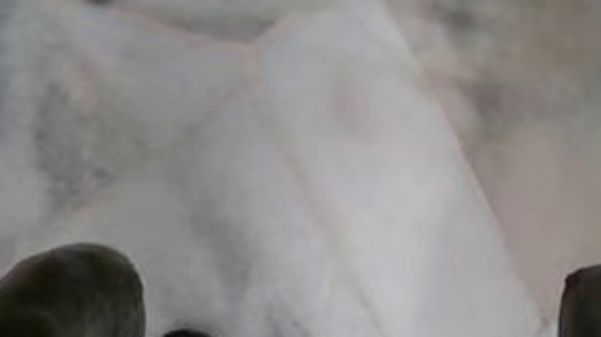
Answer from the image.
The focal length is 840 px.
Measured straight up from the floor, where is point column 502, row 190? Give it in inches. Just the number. 0.0
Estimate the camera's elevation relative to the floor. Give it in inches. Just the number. 25.0
